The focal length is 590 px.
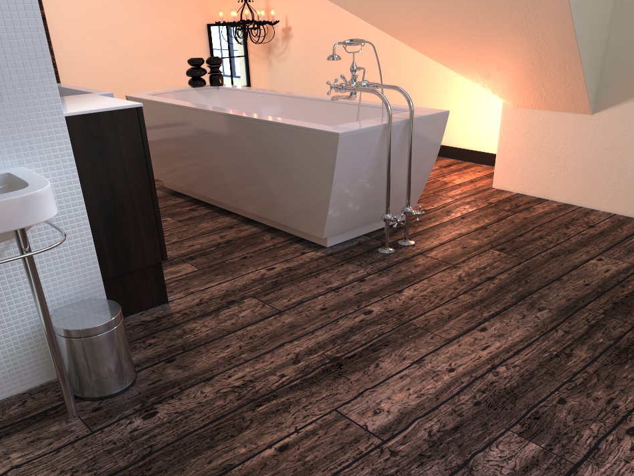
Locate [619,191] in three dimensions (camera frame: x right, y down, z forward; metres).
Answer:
(1.76, -0.27, 3.47)

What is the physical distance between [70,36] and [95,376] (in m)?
4.06

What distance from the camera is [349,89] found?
291cm

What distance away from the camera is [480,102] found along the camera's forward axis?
461cm

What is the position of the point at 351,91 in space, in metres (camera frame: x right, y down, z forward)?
(0.17, -0.71, 2.90)

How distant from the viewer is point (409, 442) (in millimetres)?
1706

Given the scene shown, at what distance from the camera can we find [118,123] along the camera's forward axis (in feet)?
7.18

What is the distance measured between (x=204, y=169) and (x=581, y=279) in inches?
86.3

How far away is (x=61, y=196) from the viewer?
187 centimetres

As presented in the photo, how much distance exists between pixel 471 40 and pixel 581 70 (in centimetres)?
66

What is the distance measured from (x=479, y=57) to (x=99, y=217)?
2.50m

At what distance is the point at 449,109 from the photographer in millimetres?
4836

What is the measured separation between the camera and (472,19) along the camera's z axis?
3.42 m

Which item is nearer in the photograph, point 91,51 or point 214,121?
point 214,121

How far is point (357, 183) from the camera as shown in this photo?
2.89m

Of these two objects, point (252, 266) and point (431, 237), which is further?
point (431, 237)

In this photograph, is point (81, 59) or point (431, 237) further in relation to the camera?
point (81, 59)

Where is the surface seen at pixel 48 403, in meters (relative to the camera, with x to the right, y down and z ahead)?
(-0.88, 0.54, 1.92)

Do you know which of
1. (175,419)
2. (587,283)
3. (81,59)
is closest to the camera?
(175,419)

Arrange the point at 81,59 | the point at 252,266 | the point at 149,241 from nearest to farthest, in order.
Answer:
1. the point at 149,241
2. the point at 252,266
3. the point at 81,59

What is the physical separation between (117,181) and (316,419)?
45.9 inches

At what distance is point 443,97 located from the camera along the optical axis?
485 centimetres

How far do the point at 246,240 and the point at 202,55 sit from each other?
10.8ft
